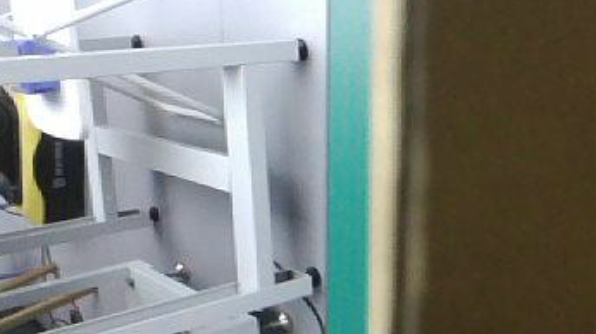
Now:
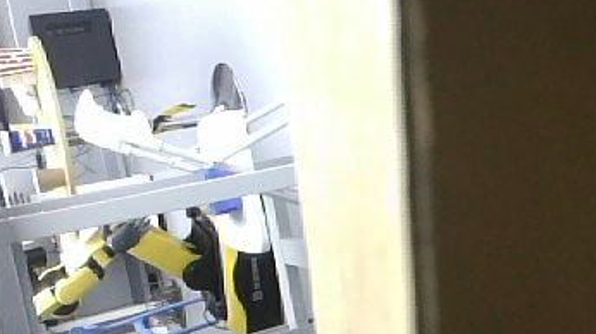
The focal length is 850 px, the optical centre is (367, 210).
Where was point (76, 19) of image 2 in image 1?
out of view
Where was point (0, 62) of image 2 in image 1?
out of view
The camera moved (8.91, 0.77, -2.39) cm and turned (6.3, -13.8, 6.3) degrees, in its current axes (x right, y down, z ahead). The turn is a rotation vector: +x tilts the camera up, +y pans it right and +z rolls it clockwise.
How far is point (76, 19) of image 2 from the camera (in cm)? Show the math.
In image 1: out of view, so can't triangulate
Depth by eye ≈ 455.5 cm
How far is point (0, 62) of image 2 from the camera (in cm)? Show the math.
In image 1: out of view, so can't triangulate
Depth by eye ≈ 434.0 cm
